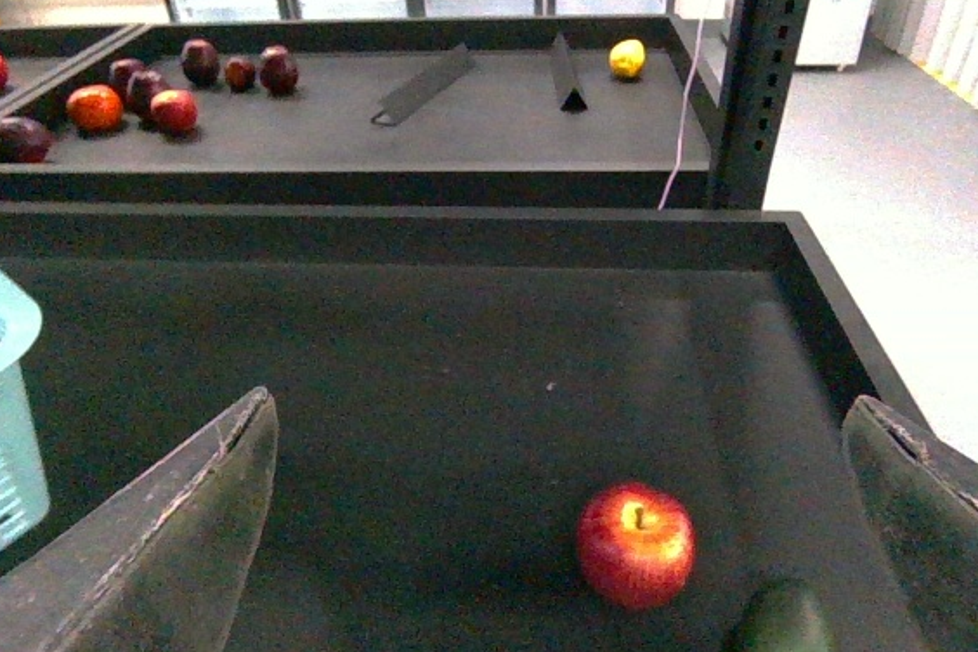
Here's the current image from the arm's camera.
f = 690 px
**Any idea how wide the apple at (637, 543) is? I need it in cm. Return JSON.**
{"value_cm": 8.0}

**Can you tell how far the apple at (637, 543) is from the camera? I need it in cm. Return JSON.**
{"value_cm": 46.5}

